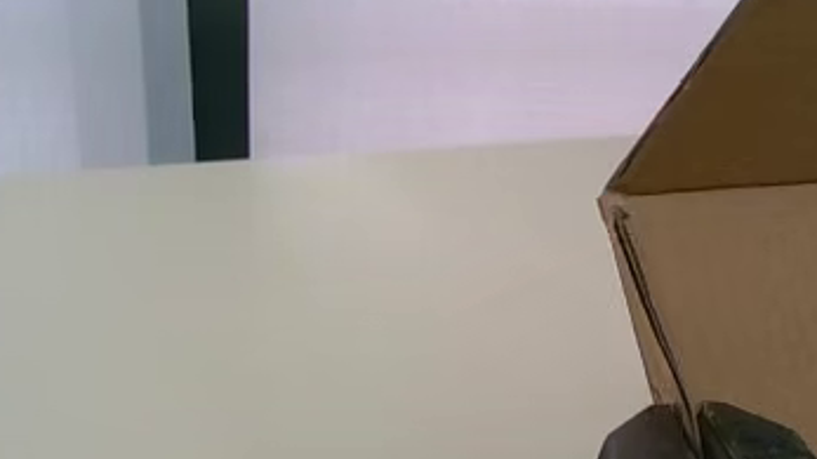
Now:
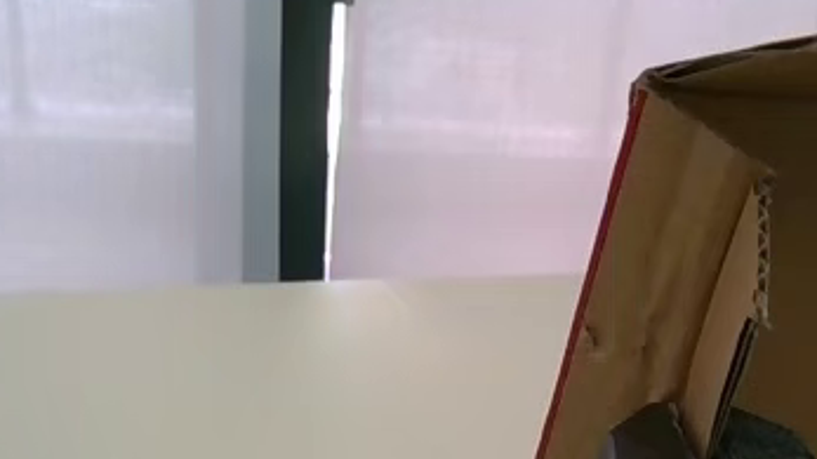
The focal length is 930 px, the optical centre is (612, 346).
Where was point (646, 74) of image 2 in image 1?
moved
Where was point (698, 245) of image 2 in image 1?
moved
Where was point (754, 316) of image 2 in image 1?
moved
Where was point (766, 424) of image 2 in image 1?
on the gripper
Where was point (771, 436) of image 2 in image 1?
on the gripper
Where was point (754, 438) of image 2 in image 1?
on the gripper
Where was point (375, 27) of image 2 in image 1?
out of view
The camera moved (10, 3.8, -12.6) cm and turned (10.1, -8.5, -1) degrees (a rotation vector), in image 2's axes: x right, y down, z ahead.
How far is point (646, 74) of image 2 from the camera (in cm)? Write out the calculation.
Same point in image 1: it moved, so can't triangulate
Depth by eye: about 10.0 cm
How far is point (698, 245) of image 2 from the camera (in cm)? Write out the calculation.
Same point in image 1: it moved, so can't triangulate
Depth by eye: about 9.4 cm
